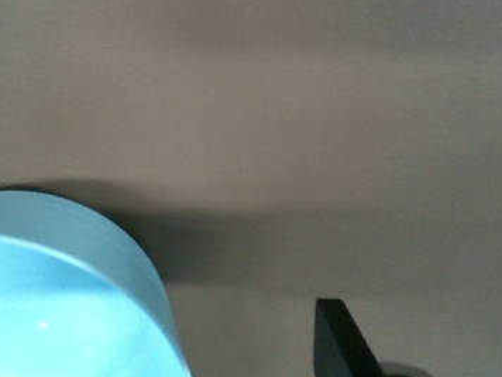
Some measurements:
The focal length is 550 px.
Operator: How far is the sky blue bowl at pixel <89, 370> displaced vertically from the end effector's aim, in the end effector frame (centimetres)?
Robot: 4.2 down
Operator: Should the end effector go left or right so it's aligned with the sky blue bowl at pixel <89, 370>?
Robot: left
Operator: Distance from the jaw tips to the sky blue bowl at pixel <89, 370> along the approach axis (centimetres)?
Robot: 3.6
